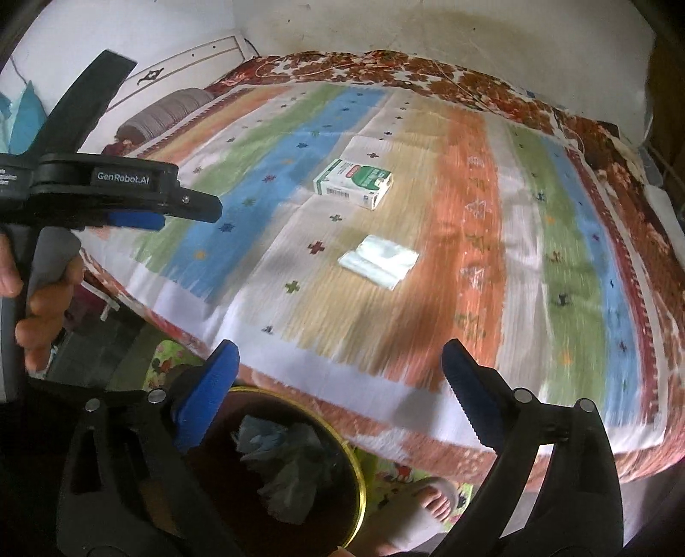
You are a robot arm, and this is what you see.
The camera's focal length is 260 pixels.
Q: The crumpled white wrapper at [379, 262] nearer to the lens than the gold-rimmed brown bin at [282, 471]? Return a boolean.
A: True
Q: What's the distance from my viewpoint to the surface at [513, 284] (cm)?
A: 27.5 cm.
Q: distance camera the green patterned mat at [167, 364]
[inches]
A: 20.9 in.
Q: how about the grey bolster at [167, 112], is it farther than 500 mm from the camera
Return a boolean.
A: True
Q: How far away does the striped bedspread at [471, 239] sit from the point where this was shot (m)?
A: 0.318 m.
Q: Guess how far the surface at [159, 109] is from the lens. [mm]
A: 689 mm.
